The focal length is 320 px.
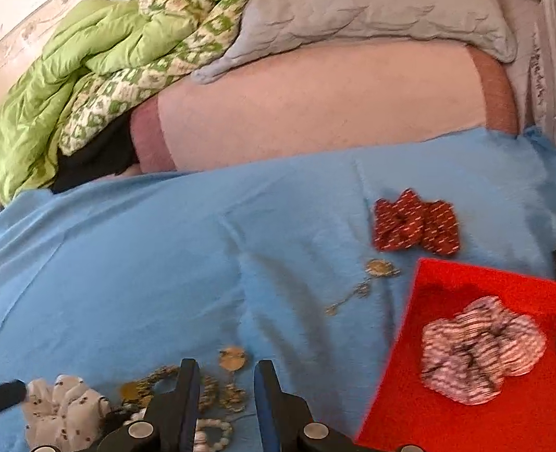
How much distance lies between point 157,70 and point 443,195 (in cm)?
53.4

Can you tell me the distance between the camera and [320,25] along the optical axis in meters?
0.49

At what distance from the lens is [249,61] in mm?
543

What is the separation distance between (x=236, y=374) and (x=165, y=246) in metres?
0.21

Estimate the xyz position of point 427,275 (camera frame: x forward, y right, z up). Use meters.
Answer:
(0.247, 0.126, -0.036)

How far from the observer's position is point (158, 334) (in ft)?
0.87

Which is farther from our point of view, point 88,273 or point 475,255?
point 88,273

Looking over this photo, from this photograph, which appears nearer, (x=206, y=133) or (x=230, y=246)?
(x=230, y=246)

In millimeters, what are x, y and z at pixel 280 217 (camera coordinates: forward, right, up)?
(387, 3, 10)

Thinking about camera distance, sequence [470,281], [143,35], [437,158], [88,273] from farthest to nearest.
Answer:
1. [143,35]
2. [437,158]
3. [88,273]
4. [470,281]

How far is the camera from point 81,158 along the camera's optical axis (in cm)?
63.8

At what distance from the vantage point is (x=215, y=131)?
1.882ft

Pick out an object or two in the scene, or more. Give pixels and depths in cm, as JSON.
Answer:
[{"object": "striped scrunchie", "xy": [482, 356], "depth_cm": 16.1}]

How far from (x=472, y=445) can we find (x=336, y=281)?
7.23 inches

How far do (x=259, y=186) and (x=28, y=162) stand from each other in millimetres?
576

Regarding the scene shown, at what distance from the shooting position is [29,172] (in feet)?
1.95

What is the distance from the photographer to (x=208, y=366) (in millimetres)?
230

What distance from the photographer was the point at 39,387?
0.610 feet
